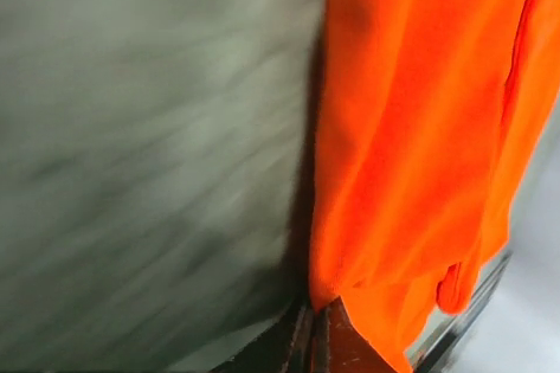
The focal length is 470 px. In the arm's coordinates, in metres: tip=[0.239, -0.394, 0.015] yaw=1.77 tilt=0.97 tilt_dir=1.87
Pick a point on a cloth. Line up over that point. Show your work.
Cloth: at (450, 47)
Spot straight below the gripper: (304, 288)
Gap right in the picture ≈ 0.051 m
Gap up in the picture ≈ 0.065 m
Picture right, in the arm's axes = (cos(yaw), sin(yaw)) = (cos(1.77), sin(1.77)) = (-0.198, 0.980)
Picture up, in the arm's axes = (-sin(yaw), cos(yaw)) = (-0.980, -0.198)
Move = gap right * picture right + gap up * picture up = 0.051 * (-0.198, 0.980) + 0.065 * (-0.980, -0.198) = (-0.074, 0.037) m
Target = tip + move = (0.239, -0.394) + (-0.074, 0.037) = (0.165, -0.357) m
Distance to move = sqrt((-0.074)^2 + 0.037^2) = 0.083 m
Lined up before the move (within 0.02 m)? 0.083 >= 0.02, so no
